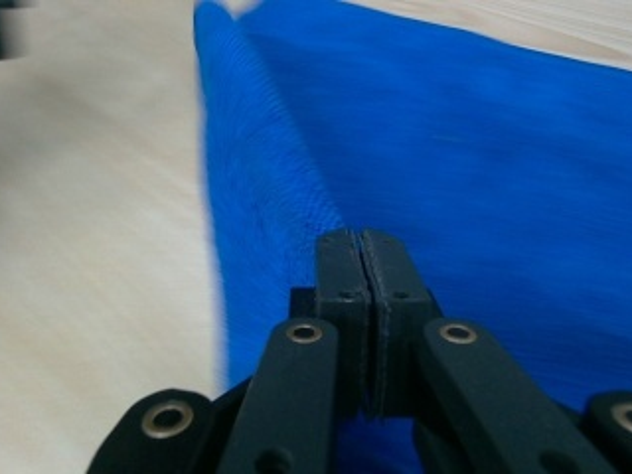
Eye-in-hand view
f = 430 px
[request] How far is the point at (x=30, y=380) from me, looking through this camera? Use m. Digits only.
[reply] 0.16
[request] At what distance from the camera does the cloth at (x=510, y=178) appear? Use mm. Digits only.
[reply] 164
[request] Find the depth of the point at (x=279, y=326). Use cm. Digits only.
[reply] 7
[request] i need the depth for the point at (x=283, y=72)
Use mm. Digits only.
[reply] 228
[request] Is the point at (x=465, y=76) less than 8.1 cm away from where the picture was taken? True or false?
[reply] false
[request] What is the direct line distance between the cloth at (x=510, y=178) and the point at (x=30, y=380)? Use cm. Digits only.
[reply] 20
